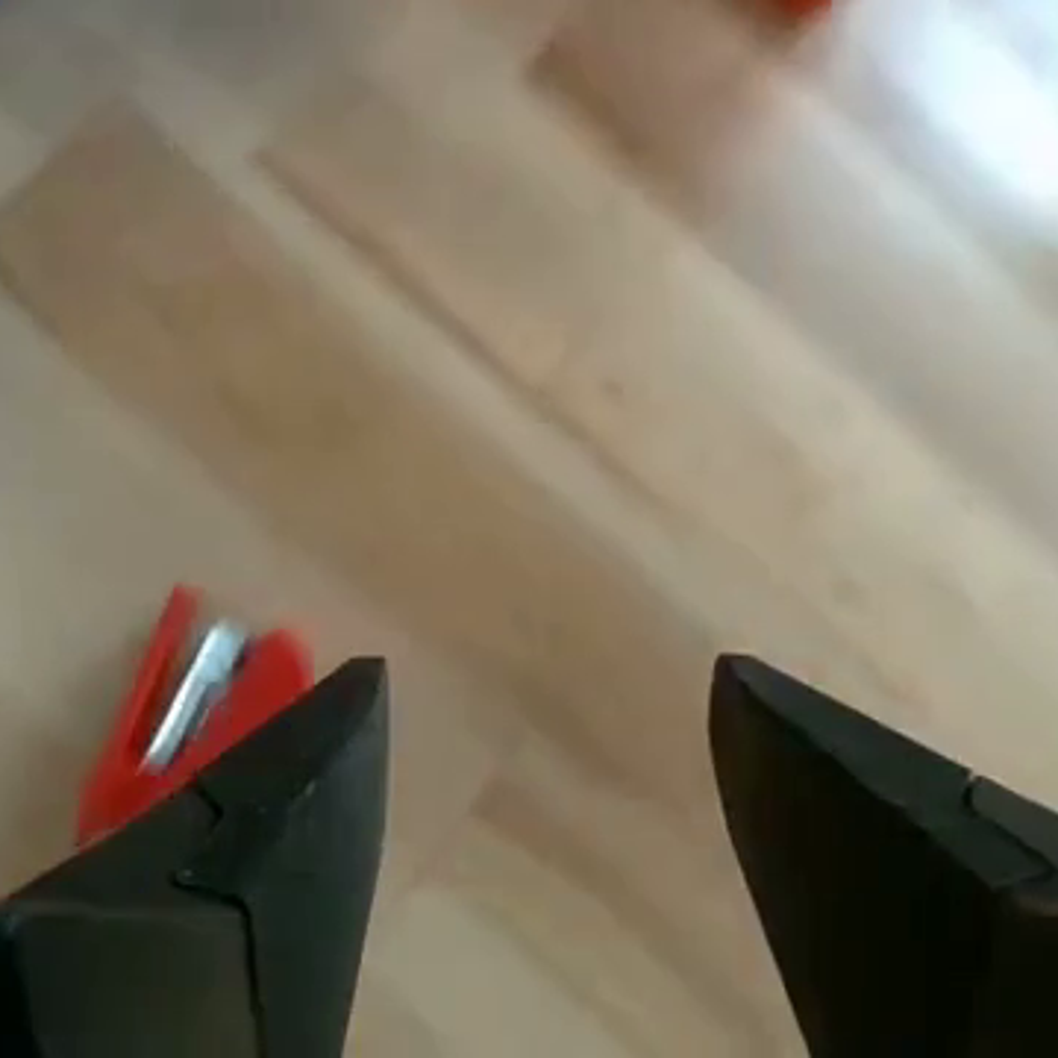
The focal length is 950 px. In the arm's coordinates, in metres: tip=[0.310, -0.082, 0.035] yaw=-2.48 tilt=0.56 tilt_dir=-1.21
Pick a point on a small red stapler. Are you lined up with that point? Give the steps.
Small red stapler: pixel (189, 709)
Spot straight below the gripper: (485, 693)
Offset right in the image ~ -0.045 m
Offset up in the image ~ -0.003 m
Image right, in the arm's axes = (cos(yaw), sin(yaw)) = (cos(-2.48), sin(-2.48)) = (-0.789, -0.614)
Image up, in the arm's axes = (-sin(yaw), cos(yaw)) = (0.614, -0.789)
Move = offset right * image right + offset up * image up = -0.045 * (-0.789, -0.614) + (-0.003) * (0.614, -0.789) = (0.034, 0.030) m
Target = tip + move = (0.310, -0.082) + (0.034, 0.030) = (0.344, -0.052) m
Length of the move = sqrt(0.034**2 + 0.030**2) = 0.045 m
Lined up (within 0.02 m)? 0.045 >= 0.02, so no
